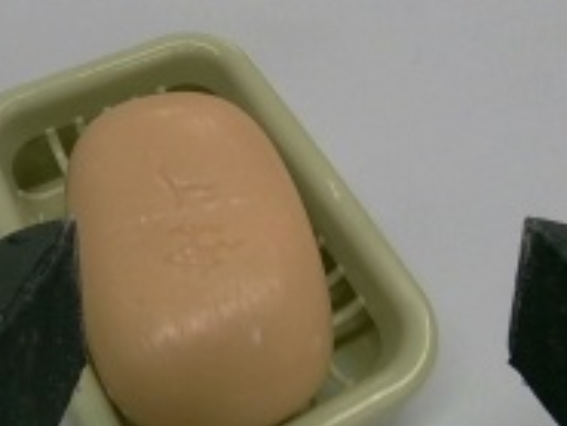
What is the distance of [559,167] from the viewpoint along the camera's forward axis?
0.230 m

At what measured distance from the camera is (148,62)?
0.192 metres

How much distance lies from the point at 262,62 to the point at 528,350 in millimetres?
163

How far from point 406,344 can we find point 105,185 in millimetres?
80

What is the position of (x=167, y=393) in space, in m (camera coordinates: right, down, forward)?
(-0.025, 0.039, 0.139)

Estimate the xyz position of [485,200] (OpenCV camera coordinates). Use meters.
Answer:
(0.064, -0.004, 0.219)

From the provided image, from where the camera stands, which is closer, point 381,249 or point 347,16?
point 381,249

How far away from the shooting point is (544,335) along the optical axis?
9.5cm

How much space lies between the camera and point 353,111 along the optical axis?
232 millimetres

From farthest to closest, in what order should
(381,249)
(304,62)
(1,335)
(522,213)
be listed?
1. (304,62)
2. (522,213)
3. (381,249)
4. (1,335)

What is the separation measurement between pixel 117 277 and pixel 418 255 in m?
0.098

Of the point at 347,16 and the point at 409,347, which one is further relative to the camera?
the point at 347,16

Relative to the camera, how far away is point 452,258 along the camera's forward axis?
0.206 meters

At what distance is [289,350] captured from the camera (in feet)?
0.480

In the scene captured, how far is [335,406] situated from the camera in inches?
5.76

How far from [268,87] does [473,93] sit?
8.8 cm

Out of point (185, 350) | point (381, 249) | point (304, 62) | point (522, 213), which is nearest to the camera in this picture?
point (185, 350)

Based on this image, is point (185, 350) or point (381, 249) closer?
point (185, 350)

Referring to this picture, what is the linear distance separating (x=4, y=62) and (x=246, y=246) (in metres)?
0.129

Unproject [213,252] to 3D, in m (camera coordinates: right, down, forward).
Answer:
(-0.016, 0.009, 0.149)

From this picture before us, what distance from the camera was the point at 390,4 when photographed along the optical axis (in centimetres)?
26.2

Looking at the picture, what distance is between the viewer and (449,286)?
0.660 ft
